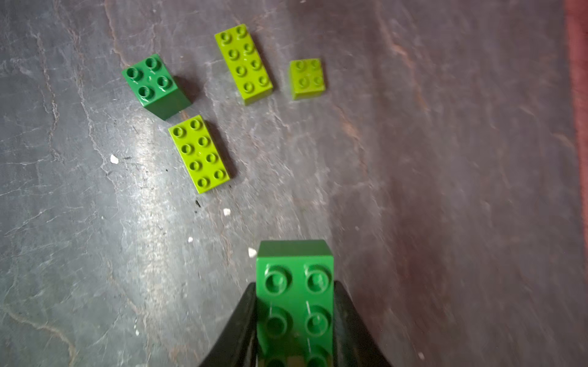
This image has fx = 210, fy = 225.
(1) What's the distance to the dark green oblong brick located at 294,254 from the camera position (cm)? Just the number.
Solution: 8.5
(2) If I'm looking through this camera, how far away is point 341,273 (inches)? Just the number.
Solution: 9.3
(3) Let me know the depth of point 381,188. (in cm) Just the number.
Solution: 24.5
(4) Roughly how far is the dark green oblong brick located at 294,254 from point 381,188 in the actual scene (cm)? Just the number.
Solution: 19.2
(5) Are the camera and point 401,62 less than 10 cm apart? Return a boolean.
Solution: False
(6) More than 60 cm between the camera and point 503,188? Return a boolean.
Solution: False
